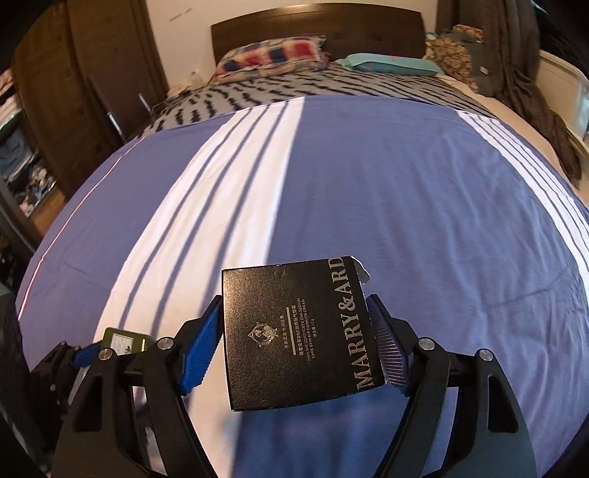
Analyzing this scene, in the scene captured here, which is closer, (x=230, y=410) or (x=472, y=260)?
(x=230, y=410)

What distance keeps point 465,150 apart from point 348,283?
398 millimetres

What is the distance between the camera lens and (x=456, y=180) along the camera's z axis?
253mm

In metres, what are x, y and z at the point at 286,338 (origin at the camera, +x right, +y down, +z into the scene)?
(-0.004, 0.044, 0.099)

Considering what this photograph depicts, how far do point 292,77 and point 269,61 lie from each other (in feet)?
0.749

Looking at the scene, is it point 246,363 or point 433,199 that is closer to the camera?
point 246,363

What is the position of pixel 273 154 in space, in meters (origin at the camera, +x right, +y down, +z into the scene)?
(-0.032, -0.138, 0.338)

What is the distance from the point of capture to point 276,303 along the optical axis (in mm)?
110

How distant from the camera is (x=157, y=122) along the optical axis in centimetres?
75.1

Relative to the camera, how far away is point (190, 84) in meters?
1.375

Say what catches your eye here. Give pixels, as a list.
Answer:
- headboard (316, 27)

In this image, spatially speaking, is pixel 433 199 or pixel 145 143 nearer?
pixel 433 199

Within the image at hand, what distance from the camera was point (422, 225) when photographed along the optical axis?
206 mm

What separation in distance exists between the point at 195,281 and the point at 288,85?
864 millimetres

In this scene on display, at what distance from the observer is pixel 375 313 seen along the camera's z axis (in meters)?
0.102

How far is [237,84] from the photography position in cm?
98.3

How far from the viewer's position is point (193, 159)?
1.285 ft

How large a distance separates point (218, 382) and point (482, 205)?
34.7 cm
